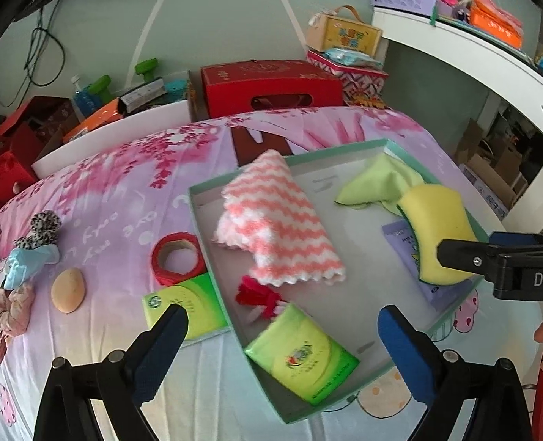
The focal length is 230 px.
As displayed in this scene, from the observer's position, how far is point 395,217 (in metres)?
0.243

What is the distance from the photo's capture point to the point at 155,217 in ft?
0.803

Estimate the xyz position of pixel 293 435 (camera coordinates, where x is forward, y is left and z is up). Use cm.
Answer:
(11.4, -1.4, -15.4)

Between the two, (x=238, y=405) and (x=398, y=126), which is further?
(x=398, y=126)

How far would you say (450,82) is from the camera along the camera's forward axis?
814 millimetres

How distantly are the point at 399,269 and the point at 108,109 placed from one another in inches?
21.14

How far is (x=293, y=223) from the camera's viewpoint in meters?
0.195

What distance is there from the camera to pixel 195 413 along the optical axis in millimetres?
123

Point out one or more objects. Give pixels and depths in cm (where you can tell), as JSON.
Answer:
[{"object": "purple packet", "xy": [400, 234], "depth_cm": 21.6}, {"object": "light green cloth", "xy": [377, 181], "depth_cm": 22.6}, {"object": "blue cloth", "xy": [28, 265]}, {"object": "shallow green-rimmed tray", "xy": [203, 216]}, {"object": "red ribbon roll", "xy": [176, 257], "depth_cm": 21.2}, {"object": "beige puff", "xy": [67, 290]}]

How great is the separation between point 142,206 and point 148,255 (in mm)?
76

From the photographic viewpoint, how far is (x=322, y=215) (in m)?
0.244

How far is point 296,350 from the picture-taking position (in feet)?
0.421

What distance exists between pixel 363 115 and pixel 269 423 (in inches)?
19.97

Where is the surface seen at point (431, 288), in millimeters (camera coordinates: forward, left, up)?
(171, -147, -59)

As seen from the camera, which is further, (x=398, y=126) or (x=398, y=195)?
(x=398, y=126)

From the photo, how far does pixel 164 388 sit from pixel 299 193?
0.699ft

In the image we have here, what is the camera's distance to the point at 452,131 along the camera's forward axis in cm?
108.4
